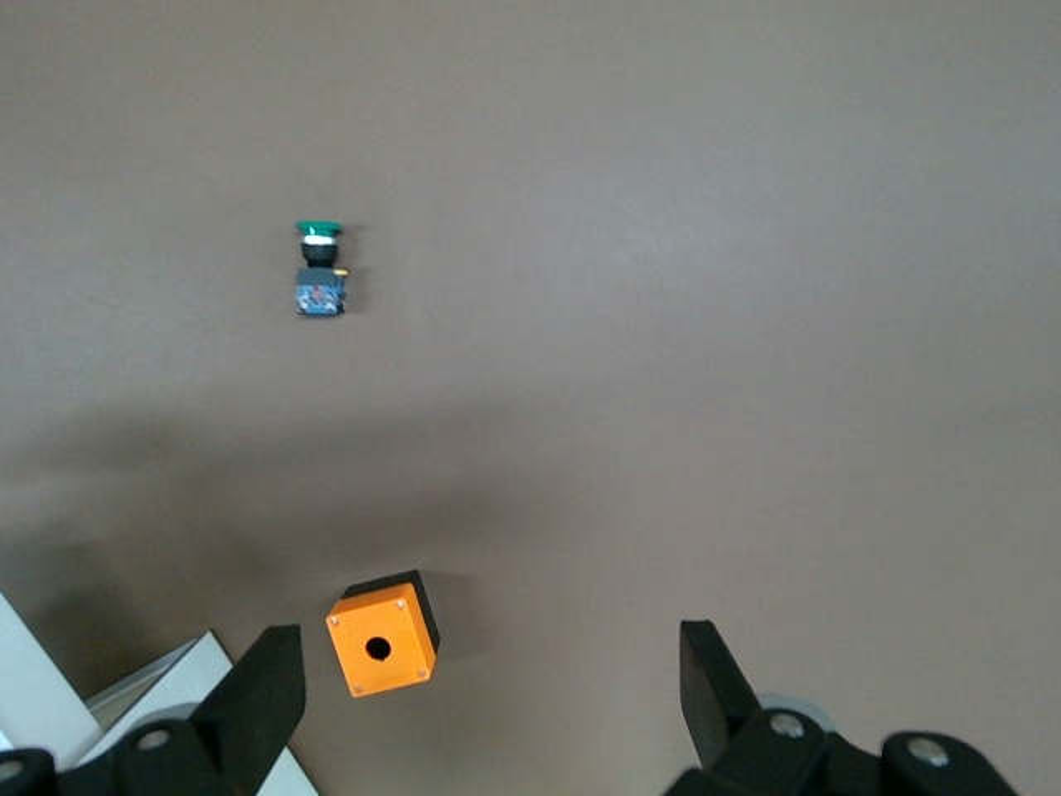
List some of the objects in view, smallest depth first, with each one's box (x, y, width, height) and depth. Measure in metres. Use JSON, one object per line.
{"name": "small blue electronic component", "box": [295, 221, 53, 96], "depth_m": 0.542}
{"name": "orange black box", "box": [327, 570, 112, 128], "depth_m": 0.547}

